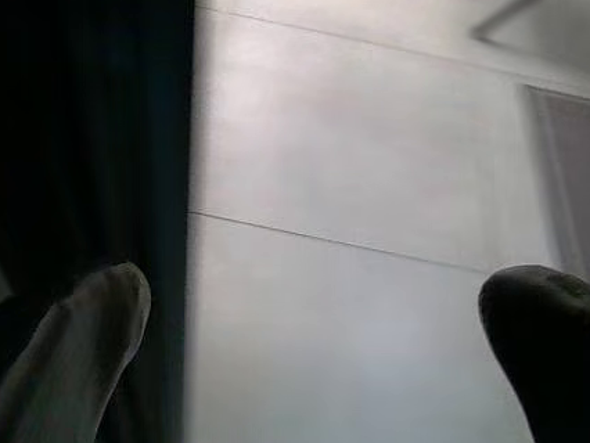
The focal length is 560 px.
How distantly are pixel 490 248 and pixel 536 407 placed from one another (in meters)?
0.926

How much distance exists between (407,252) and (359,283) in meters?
0.106

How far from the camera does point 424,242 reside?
0.950 meters

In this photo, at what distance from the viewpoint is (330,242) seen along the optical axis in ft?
3.019

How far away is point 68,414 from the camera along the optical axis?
0.072 meters

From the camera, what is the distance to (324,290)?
2.884ft

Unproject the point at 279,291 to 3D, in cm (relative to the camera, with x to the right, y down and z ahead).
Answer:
(-2.5, 10.9, 86.6)

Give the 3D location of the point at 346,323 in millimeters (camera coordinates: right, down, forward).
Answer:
(80, 157, 860)

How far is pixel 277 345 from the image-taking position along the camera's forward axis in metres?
0.829

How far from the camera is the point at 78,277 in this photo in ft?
0.269

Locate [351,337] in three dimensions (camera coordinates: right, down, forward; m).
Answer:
(0.085, 0.176, 0.851)

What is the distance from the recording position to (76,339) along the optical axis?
0.245 ft

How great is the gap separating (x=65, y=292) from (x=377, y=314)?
82.4 cm

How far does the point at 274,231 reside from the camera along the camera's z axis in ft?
2.997

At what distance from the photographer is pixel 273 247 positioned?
89.9cm
